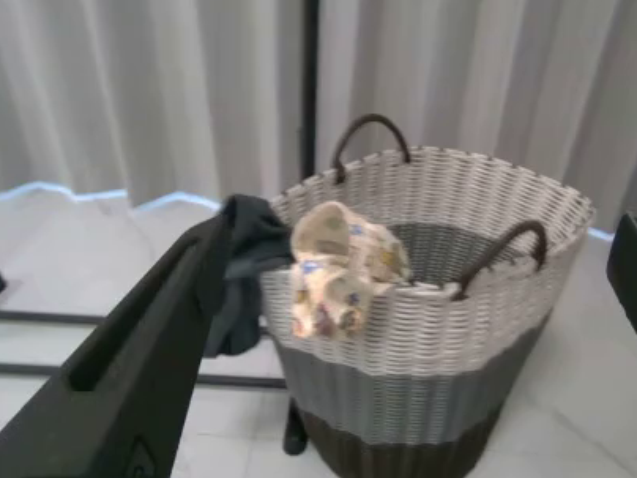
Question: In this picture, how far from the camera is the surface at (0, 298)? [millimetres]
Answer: approximately 1168 mm

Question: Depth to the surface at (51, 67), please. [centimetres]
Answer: approximately 139.9 cm

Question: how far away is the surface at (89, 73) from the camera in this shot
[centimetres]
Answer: approximately 141.7 cm

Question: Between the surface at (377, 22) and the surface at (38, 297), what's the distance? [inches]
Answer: approximately 39.0 in

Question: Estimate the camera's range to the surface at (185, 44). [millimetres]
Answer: approximately 1335 mm

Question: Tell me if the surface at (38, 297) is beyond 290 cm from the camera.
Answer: no

